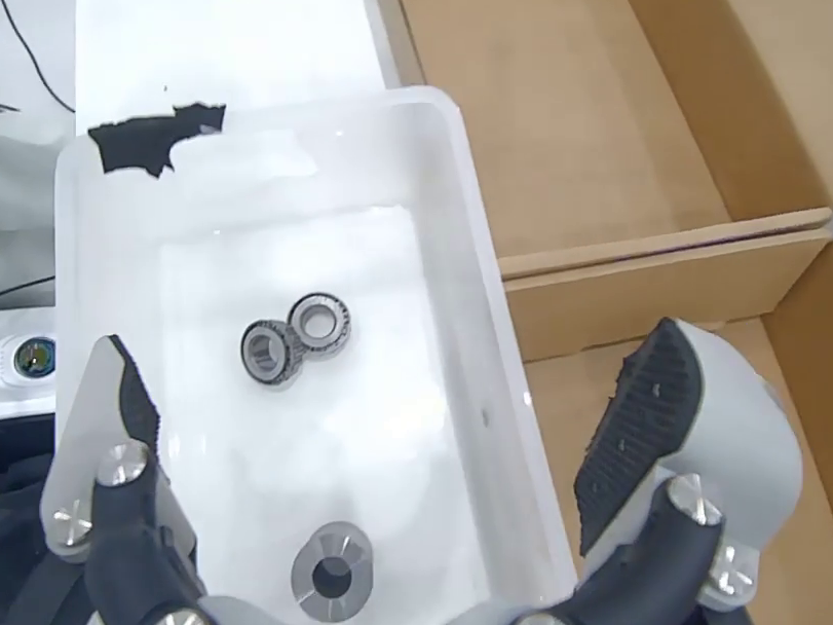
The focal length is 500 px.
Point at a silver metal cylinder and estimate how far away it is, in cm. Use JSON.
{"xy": [334, 568], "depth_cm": 22.3}
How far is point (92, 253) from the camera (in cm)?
23.7
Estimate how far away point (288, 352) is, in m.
0.27
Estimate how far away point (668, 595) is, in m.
0.07
